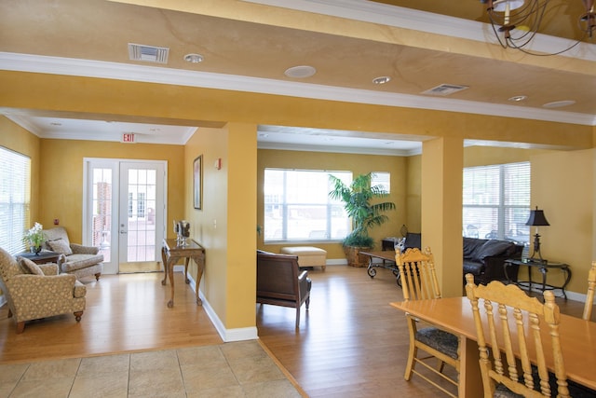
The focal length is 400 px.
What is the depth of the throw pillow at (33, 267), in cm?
440.6
